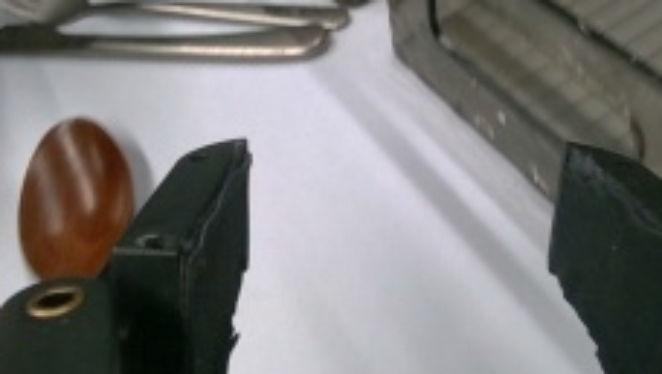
Can you tell how far pixel <166, 230> is from the camera in centimeters?
=> 7.3 cm
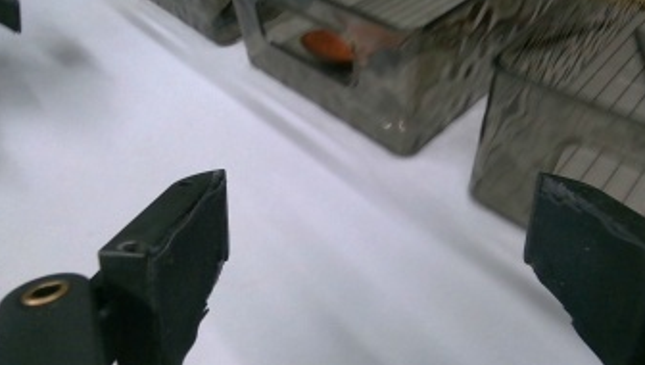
Can you tell how far pixel <252, 331> is from the camera in centimeters?
=> 17.1 cm
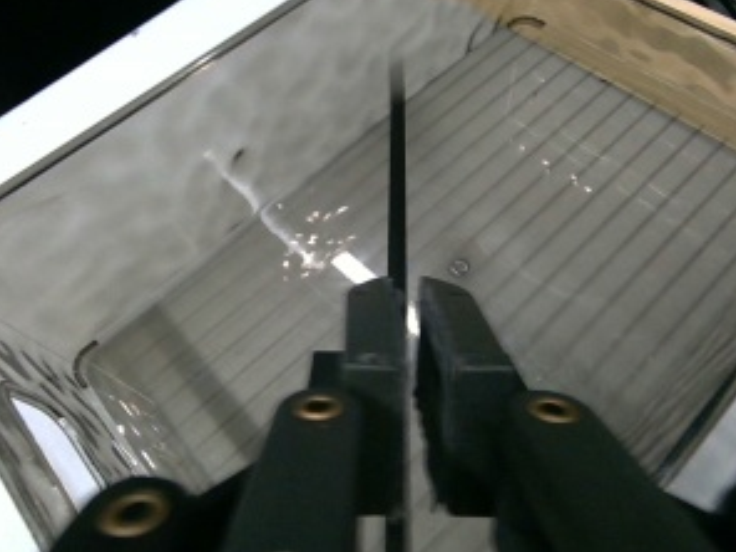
Can you tell how far pixel <642, 58> is from the camera in centimeters?
=> 23.2 cm
